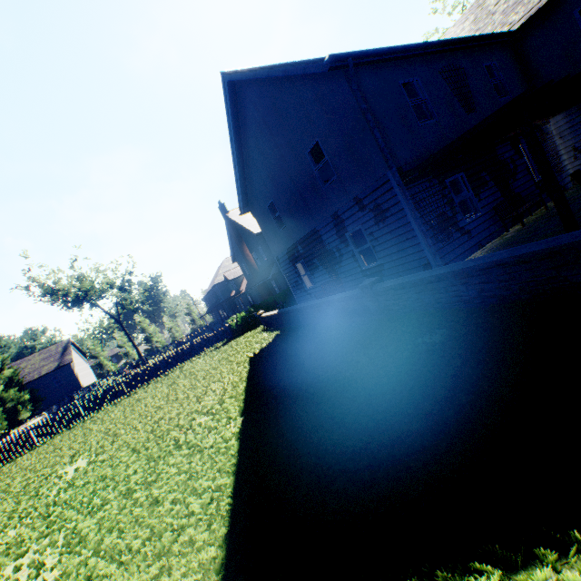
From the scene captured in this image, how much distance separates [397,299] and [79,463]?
10.2 m

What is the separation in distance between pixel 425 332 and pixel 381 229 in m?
5.33

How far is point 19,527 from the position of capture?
19.4 ft

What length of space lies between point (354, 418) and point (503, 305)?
10.6 ft

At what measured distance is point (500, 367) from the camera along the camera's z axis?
335 cm

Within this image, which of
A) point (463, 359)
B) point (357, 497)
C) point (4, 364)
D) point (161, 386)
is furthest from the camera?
point (4, 364)

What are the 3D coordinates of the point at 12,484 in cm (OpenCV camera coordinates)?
(-954, 665, 996)

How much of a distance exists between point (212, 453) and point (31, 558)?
2959 mm

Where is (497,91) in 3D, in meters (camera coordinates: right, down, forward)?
(9.70, -9.36, 13.64)

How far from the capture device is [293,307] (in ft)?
40.8

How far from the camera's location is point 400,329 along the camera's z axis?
20.4 feet

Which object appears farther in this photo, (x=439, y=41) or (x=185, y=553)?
(x=439, y=41)

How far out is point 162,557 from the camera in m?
3.04

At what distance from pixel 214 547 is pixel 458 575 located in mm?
2221

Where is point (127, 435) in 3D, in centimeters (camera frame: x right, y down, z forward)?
(-504, 447, 898)

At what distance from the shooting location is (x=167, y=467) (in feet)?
17.2

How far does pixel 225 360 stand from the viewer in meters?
12.9

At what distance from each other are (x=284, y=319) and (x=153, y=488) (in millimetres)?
9567

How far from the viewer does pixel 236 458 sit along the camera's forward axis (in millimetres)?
4266

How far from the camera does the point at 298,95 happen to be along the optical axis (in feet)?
33.8

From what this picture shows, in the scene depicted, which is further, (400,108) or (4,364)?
(4,364)

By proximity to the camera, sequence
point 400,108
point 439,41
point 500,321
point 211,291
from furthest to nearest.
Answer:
point 211,291
point 439,41
point 400,108
point 500,321

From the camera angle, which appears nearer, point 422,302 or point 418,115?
point 422,302
